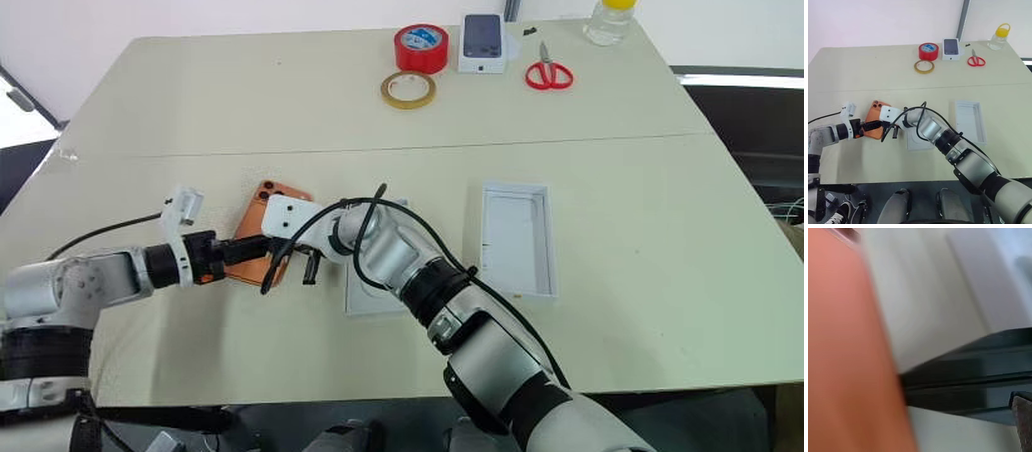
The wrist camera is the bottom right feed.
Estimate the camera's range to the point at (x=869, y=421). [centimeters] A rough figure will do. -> Depth: 10 cm.
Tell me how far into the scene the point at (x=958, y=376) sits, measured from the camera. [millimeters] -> Roughly 128 mm from the viewpoint.
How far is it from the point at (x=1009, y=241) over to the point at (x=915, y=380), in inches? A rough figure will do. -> It comes to 5 in.
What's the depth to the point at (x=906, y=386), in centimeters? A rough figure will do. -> It's about 13 cm away.
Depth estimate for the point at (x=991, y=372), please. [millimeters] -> It's roughly 128 mm from the lens.
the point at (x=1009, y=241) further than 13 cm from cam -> Yes
